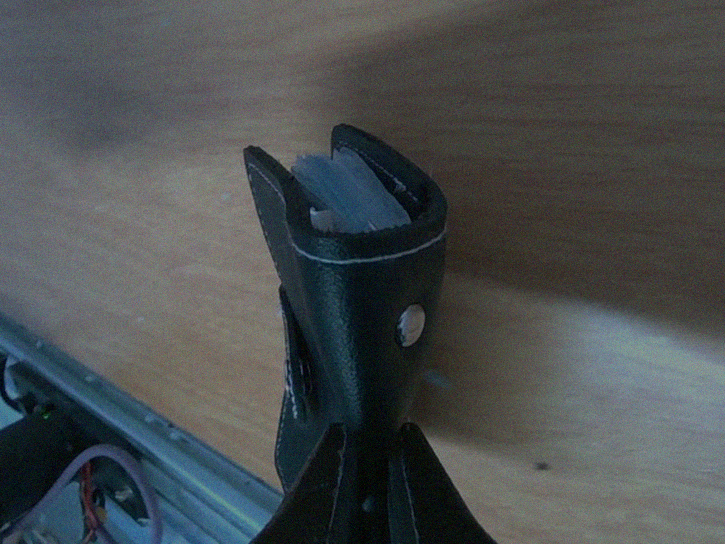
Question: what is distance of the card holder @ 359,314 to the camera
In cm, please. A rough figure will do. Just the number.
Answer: 7

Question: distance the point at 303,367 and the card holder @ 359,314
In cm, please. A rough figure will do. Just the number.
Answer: 5

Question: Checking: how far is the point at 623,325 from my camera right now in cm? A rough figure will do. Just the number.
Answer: 11

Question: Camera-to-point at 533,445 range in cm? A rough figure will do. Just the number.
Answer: 14

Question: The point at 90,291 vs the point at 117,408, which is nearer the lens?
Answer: point at 90,291

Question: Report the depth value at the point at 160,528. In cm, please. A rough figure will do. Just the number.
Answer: 35

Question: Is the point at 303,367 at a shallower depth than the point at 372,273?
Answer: Nope

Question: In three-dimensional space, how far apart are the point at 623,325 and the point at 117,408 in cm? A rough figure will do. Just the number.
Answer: 33

